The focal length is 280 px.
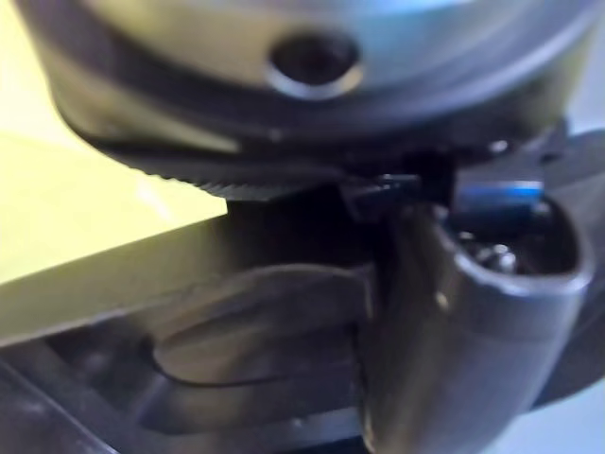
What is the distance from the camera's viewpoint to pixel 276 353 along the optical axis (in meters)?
0.09

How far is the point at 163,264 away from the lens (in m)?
0.07

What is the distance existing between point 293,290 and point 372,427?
0.134ft

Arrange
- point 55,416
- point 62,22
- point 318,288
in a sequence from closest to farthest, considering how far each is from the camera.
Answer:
point 62,22
point 318,288
point 55,416

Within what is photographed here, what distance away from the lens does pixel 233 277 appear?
0.225 ft

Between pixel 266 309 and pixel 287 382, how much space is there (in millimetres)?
34

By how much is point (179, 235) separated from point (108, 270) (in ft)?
0.07

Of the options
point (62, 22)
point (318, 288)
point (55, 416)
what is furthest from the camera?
point (55, 416)

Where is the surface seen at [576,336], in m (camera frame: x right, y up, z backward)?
(0.104, -0.037, -0.111)

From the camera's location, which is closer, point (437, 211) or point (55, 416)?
point (437, 211)

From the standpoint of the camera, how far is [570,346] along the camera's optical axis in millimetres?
112

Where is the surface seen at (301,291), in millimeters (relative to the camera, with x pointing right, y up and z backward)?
(-4, -13, -72)

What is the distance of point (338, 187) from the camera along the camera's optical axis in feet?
0.21

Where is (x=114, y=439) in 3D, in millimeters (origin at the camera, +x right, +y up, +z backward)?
(-77, -75, -107)

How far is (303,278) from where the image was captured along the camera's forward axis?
7.0 cm

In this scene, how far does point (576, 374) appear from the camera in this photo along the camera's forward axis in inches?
4.68

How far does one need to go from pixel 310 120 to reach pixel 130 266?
0.206 feet

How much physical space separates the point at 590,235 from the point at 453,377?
0.07 m

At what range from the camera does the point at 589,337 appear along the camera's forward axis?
0.11 meters

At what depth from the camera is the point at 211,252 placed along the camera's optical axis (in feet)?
0.24

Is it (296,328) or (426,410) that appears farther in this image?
(296,328)

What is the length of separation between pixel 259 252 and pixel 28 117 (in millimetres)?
189

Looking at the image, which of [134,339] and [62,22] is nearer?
[62,22]
